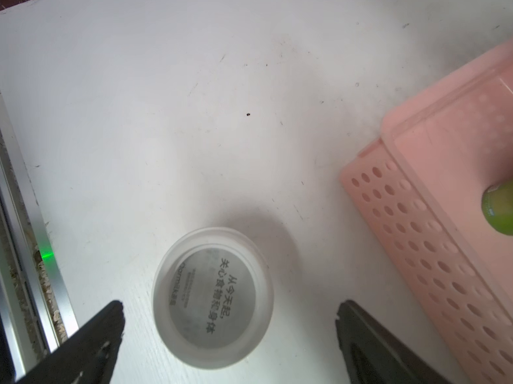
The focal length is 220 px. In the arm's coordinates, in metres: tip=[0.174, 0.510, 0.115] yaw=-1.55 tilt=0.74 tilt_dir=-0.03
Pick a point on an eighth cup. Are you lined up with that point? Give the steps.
Eighth cup: pixel (213, 297)
Where the gripper would land if lowered straight down: (227, 299)
Gap right in the image ~ -0.008 m
Gap up in the image ~ 0.000 m
Image right, in the arm's axes = (cos(yaw), sin(yaw)) = (cos(-1.55), sin(-1.55)) = (0.021, -1.000)
Image up, in the arm's axes = (-sin(yaw), cos(yaw)) = (1.000, 0.021)
Move = gap right * image right + gap up * image up = -0.008 * (0.021, -1.000) + 0.000 * (1.000, 0.021) = (0.000, 0.008) m
New position = tip + move = (0.174, 0.510) + (0.000, 0.008) = (0.174, 0.518) m
Distance to move = sqrt(0.000**2 + 0.008**2) = 0.008 m
Lined up (within 0.02 m)? 0.008 < 0.02, so yes
